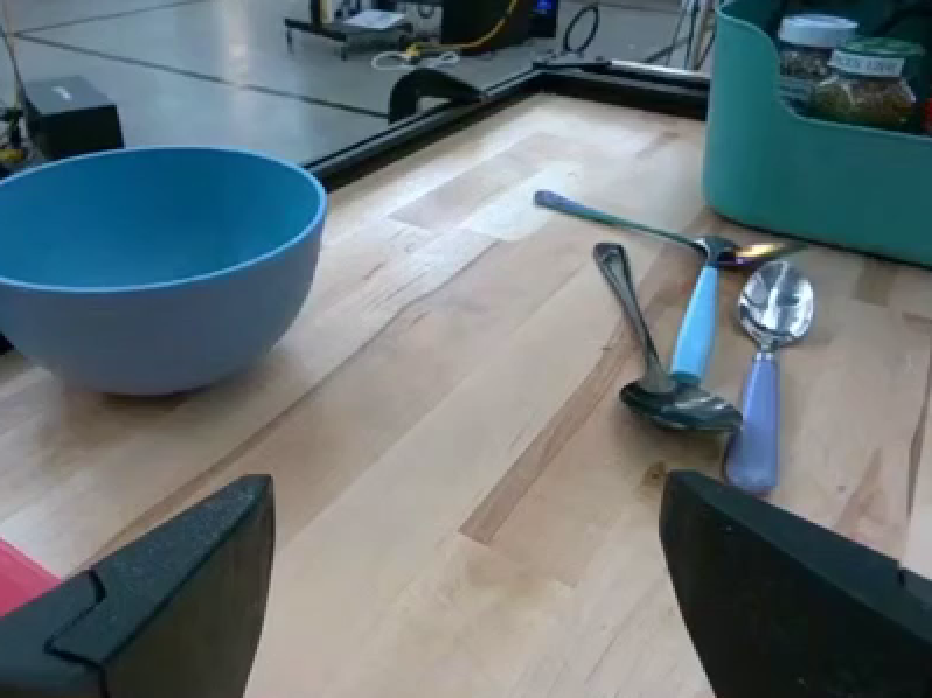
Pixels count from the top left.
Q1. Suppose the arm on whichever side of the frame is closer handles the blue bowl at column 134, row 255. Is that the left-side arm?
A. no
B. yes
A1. B. yes

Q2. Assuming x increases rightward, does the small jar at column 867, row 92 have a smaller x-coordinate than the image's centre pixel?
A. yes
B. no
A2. B. no

